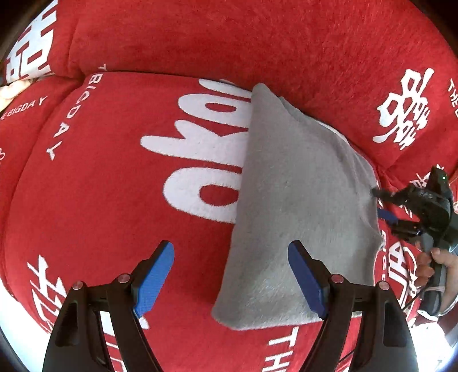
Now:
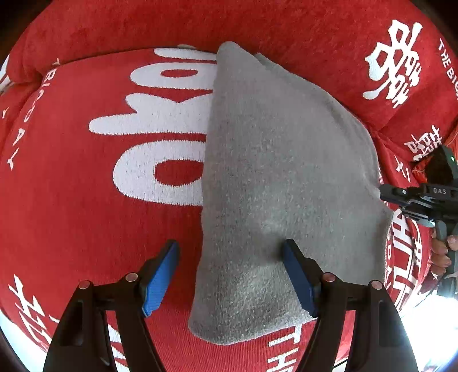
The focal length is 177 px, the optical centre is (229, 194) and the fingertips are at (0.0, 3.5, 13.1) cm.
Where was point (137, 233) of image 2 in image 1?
[181, 238]
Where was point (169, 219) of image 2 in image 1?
[208, 230]
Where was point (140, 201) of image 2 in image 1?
[186, 214]
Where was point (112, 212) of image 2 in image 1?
[161, 218]
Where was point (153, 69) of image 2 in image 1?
[198, 99]
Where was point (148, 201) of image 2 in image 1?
[192, 215]
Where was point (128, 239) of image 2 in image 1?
[173, 242]
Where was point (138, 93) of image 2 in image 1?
[185, 120]
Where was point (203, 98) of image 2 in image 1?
[240, 135]
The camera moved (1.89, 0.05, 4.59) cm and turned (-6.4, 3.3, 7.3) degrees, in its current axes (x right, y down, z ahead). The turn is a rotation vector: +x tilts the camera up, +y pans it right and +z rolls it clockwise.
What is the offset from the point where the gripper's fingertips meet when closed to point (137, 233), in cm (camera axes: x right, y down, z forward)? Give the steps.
Same point in image 1: (181, 238)
Lens distortion: too large to triangulate
Depth by eye ≈ 12.3 cm
Right of the camera ≈ -7.3 cm
Down from the camera ≈ 3.0 cm
From the fingertips = (right, down, depth) - fingertips = (-7.3, 3.0, 12.3) - (0.0, 3.5, 13.1) = (-7.3, -0.5, -0.8) cm
Between the fingers? no
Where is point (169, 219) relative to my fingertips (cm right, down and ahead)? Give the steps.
Same point in image 1: (208, 230)
Lens distortion: small
With the camera's turn undone = (208, 230) rotated by (6.4, -3.3, -7.3) degrees = (202, 213)
Shift in x = 202 - 169 = 33 px
Pixels from centre = 202 - 229 = -27 px
Depth = (focal length × move right - pixels from centre × move ahead) / shift = (177 × 1.89 - (-27) × 4.59) / 33 = (334.53 - (-123.93)) / 33 = 458.46 / 33 = 13.9 cm
Right of the camera ≈ -5.0 cm
Down from the camera ≈ 2.0 cm
From the fingertips = (right, down, depth) - fingertips = (-5.0, 2.0, 13.9) - (0.0, 3.5, 13.1) = (-5.0, -1.5, 0.8) cm
Between the fingers? maybe
